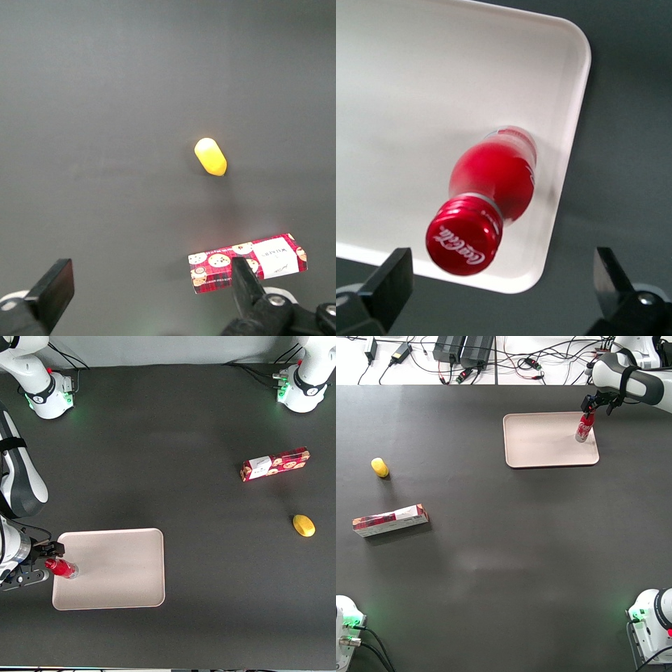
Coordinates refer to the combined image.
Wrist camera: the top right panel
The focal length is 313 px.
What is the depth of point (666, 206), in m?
0.308
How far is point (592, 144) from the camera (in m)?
0.301
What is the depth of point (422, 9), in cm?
28.5
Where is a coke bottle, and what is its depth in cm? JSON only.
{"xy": [494, 179], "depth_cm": 16.6}
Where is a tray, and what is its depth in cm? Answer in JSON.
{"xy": [379, 106], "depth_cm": 30.2}
